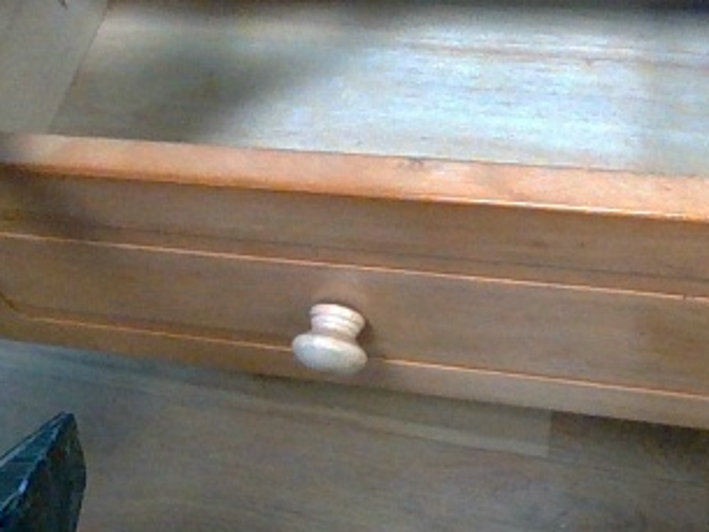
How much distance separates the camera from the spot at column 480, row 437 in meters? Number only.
0.632
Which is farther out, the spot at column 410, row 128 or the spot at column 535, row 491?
spot at column 535, row 491
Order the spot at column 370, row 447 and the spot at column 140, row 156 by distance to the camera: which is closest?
spot at column 140, row 156
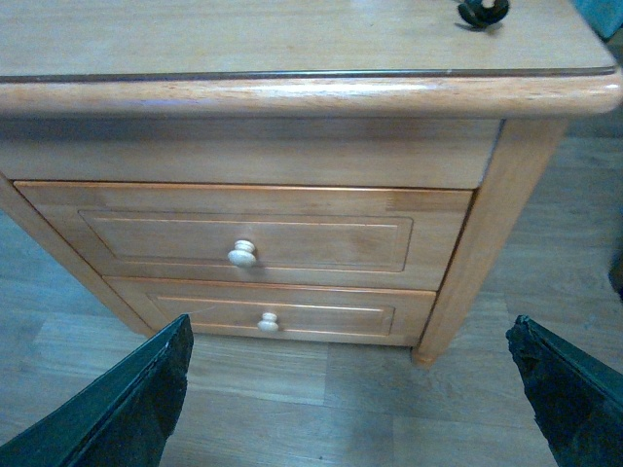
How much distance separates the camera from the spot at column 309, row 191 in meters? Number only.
0.283
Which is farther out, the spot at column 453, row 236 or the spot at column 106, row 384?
spot at column 453, row 236
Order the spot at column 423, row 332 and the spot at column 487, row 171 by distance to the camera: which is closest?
spot at column 487, row 171
